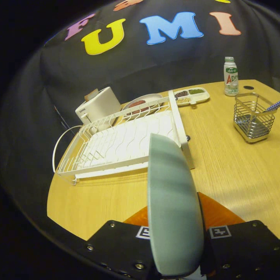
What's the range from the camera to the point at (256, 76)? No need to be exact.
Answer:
It's roughly 20 inches from the lens.
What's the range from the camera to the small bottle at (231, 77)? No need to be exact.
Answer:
It's roughly 13 inches from the lens.
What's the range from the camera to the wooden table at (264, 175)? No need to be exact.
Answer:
It's roughly 5 inches from the lens.
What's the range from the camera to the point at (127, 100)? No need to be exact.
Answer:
It's roughly 32 inches from the lens.
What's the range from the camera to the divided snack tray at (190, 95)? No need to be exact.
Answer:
It's roughly 18 inches from the lens.
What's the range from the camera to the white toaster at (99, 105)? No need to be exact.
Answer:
It's roughly 19 inches from the lens.
